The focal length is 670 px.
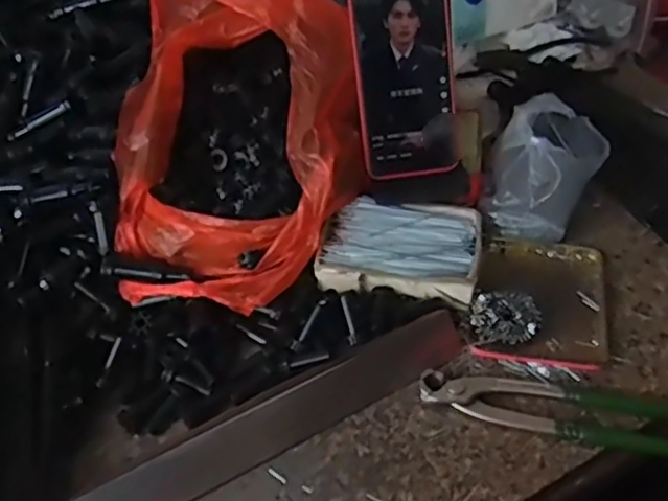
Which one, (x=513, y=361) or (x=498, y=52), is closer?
(x=513, y=361)

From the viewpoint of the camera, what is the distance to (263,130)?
1.853 ft

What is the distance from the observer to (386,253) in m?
0.532

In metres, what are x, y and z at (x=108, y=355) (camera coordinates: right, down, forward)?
(-0.169, 0.078, 0.503)

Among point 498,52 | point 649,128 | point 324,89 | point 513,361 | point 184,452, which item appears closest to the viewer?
point 184,452

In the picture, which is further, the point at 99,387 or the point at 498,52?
the point at 498,52

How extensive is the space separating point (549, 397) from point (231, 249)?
10.10 inches

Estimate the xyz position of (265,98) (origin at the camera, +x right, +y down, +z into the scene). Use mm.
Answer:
(-59, -131, 579)

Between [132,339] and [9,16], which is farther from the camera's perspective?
[9,16]

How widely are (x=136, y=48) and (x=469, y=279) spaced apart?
379 mm

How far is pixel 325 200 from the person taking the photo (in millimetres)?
512

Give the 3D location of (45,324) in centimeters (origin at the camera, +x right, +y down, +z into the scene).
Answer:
(-21.1, 5.4, 49.4)

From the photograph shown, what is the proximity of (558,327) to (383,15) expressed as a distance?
0.908 feet

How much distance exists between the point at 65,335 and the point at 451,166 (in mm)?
327

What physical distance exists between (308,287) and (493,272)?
16.0 centimetres

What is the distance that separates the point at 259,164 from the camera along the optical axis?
0.546m

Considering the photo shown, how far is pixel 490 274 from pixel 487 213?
5.5cm

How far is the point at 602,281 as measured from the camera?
21.02 inches

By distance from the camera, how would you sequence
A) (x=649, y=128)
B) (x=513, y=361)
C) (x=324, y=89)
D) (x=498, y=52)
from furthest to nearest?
(x=498, y=52) → (x=649, y=128) → (x=324, y=89) → (x=513, y=361)

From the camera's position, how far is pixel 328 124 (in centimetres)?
53.9

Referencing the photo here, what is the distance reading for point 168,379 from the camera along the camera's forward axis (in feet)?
1.598

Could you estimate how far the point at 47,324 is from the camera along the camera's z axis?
0.495 m

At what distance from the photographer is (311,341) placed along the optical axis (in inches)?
19.60
